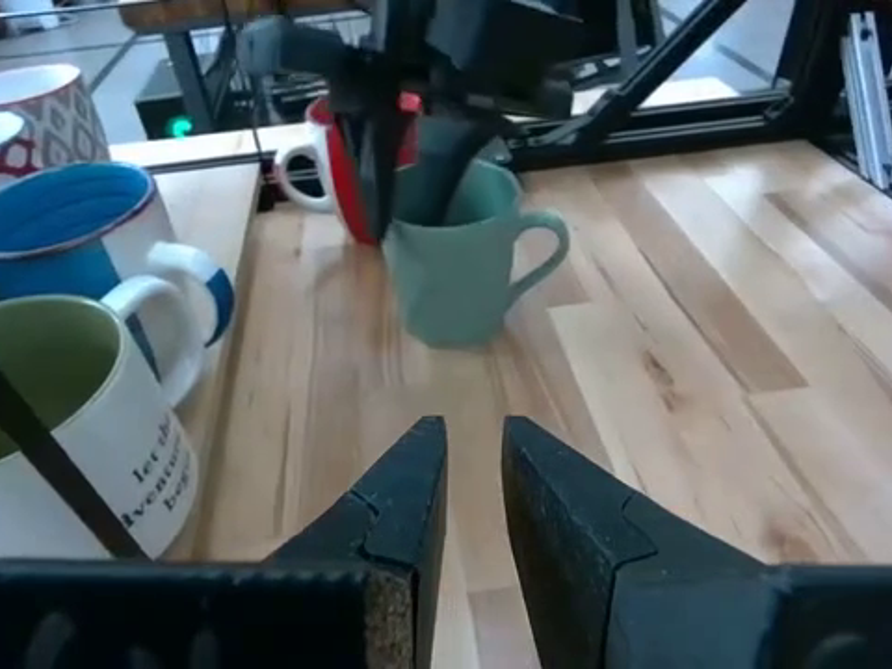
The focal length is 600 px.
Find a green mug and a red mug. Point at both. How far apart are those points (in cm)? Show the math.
Green mug: pixel (448, 259), depth ≈ 34.4 cm
Red mug: pixel (320, 147), depth ≈ 45.0 cm
Offset in the image plane ≈ 13.4 cm
Depth offset = 45.0 - 34.4 = 10.6 cm
Total distance = √(offset in the image plane² + depth offset²) = √(13.4² + 10.6²) = 17.1 cm
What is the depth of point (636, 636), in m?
0.055
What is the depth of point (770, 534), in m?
0.285
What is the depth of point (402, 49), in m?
0.285
